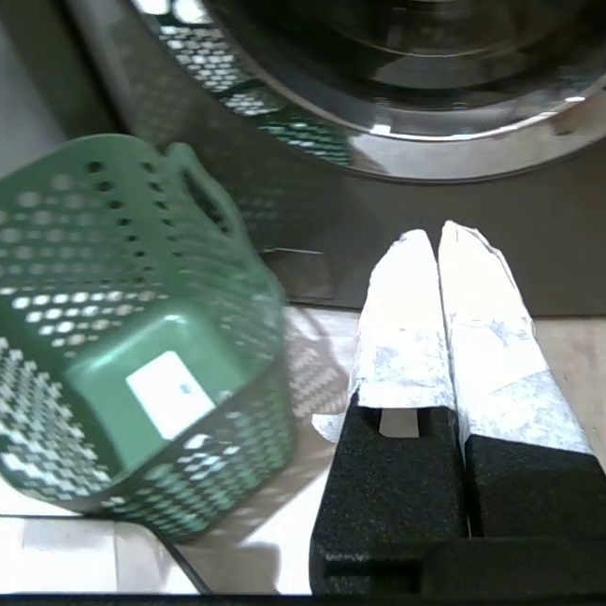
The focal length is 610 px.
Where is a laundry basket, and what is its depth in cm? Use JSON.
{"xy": [93, 325], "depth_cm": 82.3}
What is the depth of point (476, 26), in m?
0.522
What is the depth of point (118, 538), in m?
0.485
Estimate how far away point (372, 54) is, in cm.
55.0
